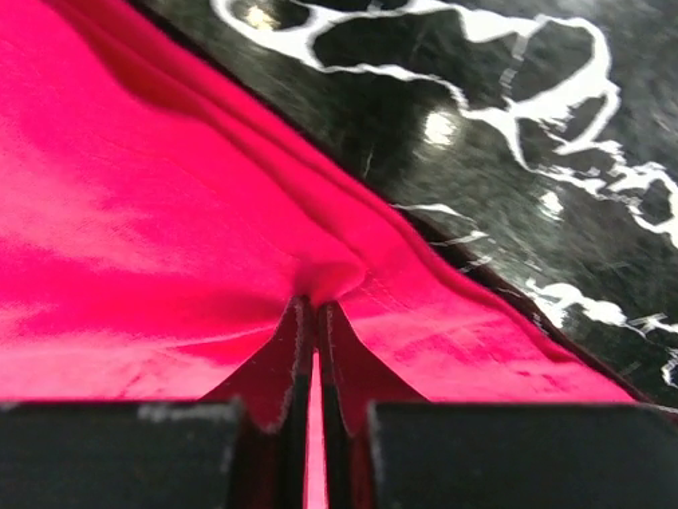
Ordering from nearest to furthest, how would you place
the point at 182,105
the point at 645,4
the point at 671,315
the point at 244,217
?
the point at 645,4, the point at 182,105, the point at 244,217, the point at 671,315

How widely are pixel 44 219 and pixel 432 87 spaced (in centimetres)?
10.0

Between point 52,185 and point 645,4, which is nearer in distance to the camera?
point 645,4

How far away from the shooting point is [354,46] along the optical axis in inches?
3.70

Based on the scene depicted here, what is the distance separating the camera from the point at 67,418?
0.033 meters

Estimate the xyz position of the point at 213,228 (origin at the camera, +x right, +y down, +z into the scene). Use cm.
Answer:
(-3.2, -0.7, 13.1)

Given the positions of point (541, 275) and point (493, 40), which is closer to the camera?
point (493, 40)

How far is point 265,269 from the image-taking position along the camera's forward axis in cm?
14.1

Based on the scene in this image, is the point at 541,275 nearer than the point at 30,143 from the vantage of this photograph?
No

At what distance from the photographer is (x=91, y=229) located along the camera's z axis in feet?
0.435

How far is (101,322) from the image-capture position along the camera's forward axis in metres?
0.156

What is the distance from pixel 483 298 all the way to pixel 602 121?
58 millimetres

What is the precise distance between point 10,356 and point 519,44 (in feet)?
0.581

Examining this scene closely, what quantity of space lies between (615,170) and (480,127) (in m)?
0.031

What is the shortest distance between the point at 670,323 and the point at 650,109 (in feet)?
0.262

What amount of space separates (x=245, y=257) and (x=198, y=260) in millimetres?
13

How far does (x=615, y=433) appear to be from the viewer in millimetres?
34

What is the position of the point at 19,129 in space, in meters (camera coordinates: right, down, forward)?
(-0.070, -0.027, 0.110)

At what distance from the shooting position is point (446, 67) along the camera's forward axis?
0.096 metres

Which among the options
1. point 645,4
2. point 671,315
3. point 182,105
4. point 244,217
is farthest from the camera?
point 671,315

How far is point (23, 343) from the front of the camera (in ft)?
0.535

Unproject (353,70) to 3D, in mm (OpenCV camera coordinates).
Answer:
(3, -35, 98)

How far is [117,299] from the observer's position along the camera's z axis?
15.1 centimetres
